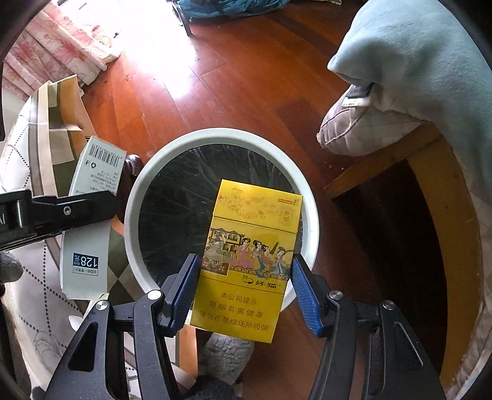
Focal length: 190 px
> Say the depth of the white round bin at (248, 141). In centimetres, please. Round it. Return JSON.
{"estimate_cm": 21}
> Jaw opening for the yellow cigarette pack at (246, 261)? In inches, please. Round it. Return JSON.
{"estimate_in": 2}
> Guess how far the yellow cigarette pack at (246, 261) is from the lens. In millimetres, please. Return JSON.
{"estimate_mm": 111}
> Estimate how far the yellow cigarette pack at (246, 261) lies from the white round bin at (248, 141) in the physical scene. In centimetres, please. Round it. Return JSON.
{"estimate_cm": 15}
